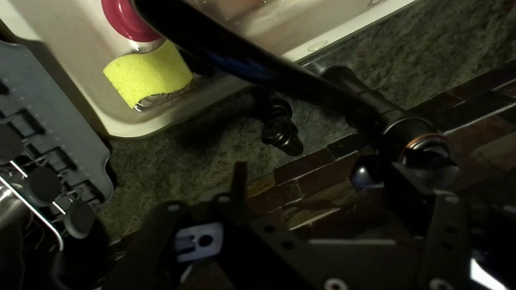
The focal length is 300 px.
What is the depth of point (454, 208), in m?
0.11
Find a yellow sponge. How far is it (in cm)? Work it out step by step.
Position in the image: (144, 75)
Opposite edges: (114, 86), (183, 60)
Size in the image = √((183 − 114)² + (86 − 60)²) = 74 px
Actual size ≈ 11.5 cm
Depth = focal length × actual size / size in the image = 300 × 11.5 / 74 = 46.6 cm
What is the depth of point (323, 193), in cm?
39.8
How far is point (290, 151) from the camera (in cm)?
34.2
